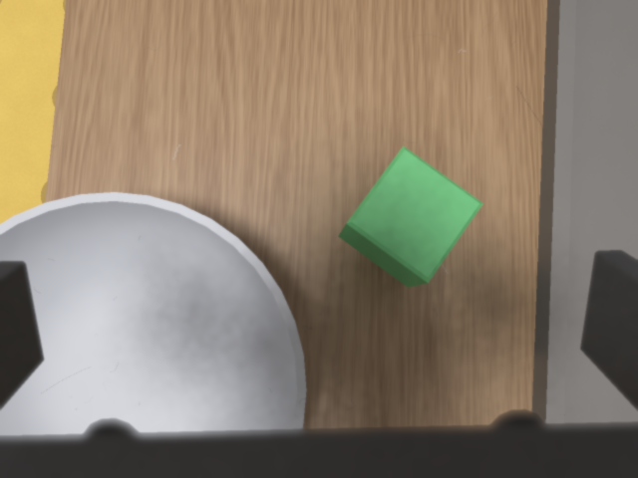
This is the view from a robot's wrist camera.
**Question:** Tell me how far it is between the block at (x=410, y=219) and the surface at (x=354, y=408). Use mm. A rough figure will do.
**Answer:** Around 81 mm, point to point.

**Question:** So how far away from us is the bowl at (x=150, y=323) in this picture, in mm? A rough figure will do.
**Answer:** 218 mm from the camera.

**Question:** In this image, is the block at (x=410, y=219) over 100 mm away from the camera? (Y/N)
**Answer:** Y

